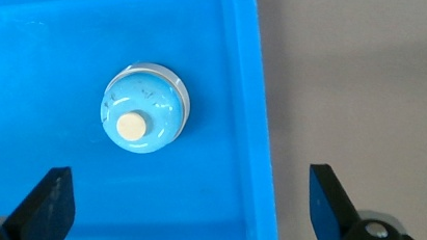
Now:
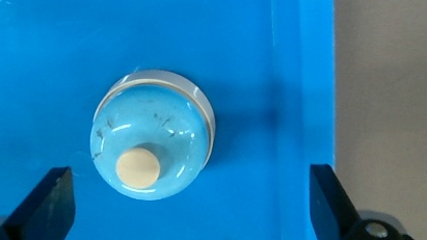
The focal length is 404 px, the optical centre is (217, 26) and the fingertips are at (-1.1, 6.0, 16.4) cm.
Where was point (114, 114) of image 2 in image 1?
[116, 91]
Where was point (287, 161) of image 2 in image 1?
[240, 128]
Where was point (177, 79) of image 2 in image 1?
[161, 69]
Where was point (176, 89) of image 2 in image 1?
[160, 76]
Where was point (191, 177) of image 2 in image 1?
[171, 137]
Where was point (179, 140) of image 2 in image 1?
[160, 109]
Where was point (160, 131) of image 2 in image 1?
[145, 101]
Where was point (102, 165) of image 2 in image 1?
[108, 127]
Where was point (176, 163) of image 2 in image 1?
[158, 125]
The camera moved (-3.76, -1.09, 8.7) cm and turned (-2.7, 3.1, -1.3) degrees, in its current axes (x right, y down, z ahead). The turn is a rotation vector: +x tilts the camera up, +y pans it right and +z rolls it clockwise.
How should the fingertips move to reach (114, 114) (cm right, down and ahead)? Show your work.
In image 1: (116, 91)
Lens distortion: small
Corrected for the turn = (116, 91) rotated by (2.7, -3.1, 1.3) degrees = (92, 70)
Parallax in y = 70 − 114 = -44 px
Pixels from centre = 70 − 26 = 44 px
Depth = (focal length × move down − pixels from centre × move ahead) ÷ parallax = (404 × (-1.09) − 44 × 8.7) ÷ (-44) = (-440.36 − 382.8) ÷ (-44) = -823.16 ÷ (-44) = 18.7 cm
Right of the camera = (x − centre x) × depth ÷ focal length = (114 − 217) × 18.7 ÷ 404 = -4.8 cm
Down from the camera = (y − centre y) × depth ÷ focal length = (114 − 26) × 18.7 ÷ 404 = 4.1 cm
From the fingertips = (right, down, depth) − fingertips = (-4.8, 4.1, 18.7) − (-1.1, 6.0, 16.4) = (-3.7, -1.9, 2.3) cm
Between the fingers? no
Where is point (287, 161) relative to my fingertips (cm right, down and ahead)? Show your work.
In image 1: (240, 128)
Lens distortion: small
Corrected for the turn = (240, 128) rotated by (2.7, -3.1, 1.3) degrees = (216, 108)
Parallax in x = 216 − 287 = -71 px
Pixels from centre = 216 − 217 = -1 px
Depth = (focal length × move right − pixels from centre × move ahead) ÷ parallax = (404 × (-3.76) − (-1) × 8.7) ÷ (-71) = (-1519.04 − (-8.7)) ÷ (-71) = -1510.34 ÷ (-71) = 21.3 cm
Right of the camera = (x − centre x) × depth ÷ focal length = (287 − 217) × 21.3 ÷ 404 = 3.7 cm
Down from the camera = (y − centre y) × depth ÷ focal length = (161 − 26) × 21.3 ÷ 404 = 7.1 cm
From the fingertips = (right, down, depth) − fingertips = (3.7, 7.1, 21.3) − (-1.1, 6.0, 16.4) = (4.8, 1.1, 4.9) cm
Between the fingers? no
